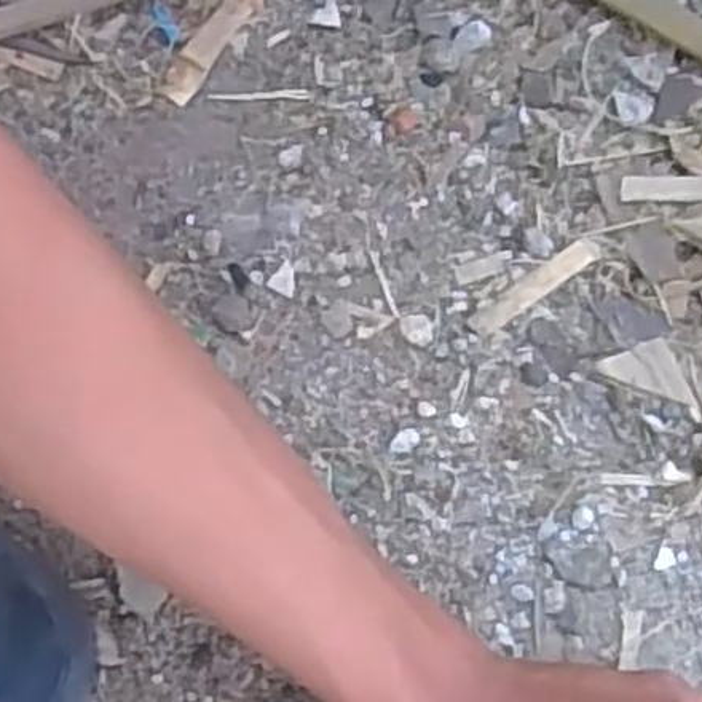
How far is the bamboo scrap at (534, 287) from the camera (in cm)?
53.8
